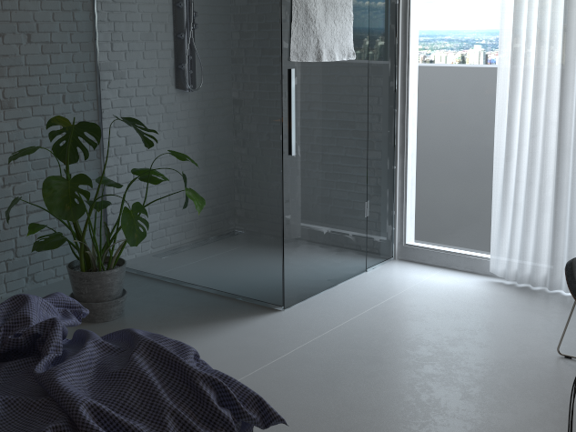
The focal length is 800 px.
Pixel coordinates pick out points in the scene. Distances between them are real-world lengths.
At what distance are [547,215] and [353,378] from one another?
1.72m

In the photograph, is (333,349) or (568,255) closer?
(333,349)

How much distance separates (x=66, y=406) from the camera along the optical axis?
6.19 feet

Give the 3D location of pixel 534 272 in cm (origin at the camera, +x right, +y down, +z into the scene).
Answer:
(139, 32, 458)

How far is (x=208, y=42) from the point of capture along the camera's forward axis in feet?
13.9

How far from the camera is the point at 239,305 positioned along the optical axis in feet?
14.4

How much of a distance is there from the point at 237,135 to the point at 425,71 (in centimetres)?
136

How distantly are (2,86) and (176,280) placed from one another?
147 centimetres

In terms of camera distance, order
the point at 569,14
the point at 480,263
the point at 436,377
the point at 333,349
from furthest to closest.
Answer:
the point at 480,263 → the point at 569,14 → the point at 333,349 → the point at 436,377

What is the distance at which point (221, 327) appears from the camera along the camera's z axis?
4.05 metres

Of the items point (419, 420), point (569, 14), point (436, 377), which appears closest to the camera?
point (419, 420)

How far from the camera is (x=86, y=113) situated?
189 inches

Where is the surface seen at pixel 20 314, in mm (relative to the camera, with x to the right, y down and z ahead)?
(-801, 294, 2400)

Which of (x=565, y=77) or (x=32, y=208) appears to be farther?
(x=32, y=208)

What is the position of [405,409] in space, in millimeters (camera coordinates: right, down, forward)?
(458, 756, 3192)

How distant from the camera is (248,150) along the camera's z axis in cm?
422

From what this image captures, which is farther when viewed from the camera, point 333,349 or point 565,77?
point 565,77

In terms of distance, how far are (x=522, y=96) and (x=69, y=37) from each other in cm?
260

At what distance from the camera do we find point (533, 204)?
4.55 m

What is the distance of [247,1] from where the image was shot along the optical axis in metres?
4.04

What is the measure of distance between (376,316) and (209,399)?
2.23 m

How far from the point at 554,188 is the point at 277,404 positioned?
6.98ft

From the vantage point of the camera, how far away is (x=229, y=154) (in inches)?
170
